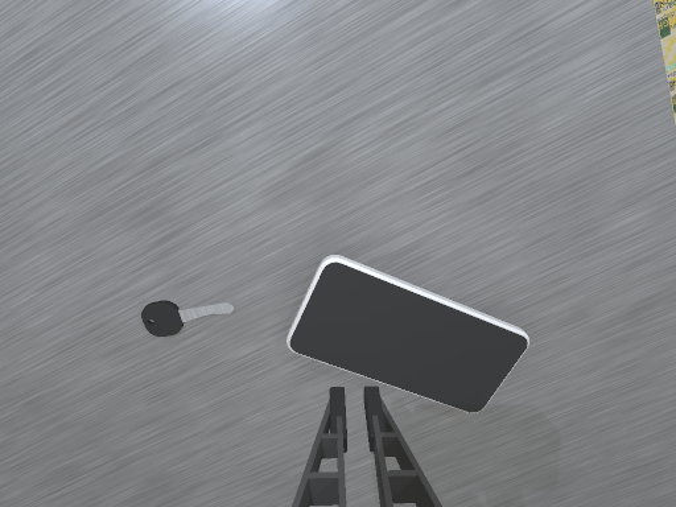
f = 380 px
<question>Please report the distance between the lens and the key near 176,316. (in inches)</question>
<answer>around 8.9in</answer>
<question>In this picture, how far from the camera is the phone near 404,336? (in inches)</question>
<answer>around 9.1in</answer>
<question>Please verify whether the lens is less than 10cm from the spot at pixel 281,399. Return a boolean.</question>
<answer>false</answer>
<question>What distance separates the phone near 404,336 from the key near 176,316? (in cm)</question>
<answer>around 13.7cm</answer>
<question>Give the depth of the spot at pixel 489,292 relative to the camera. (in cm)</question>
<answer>around 23.1cm</answer>
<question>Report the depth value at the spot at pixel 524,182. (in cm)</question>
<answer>around 20.7cm</answer>
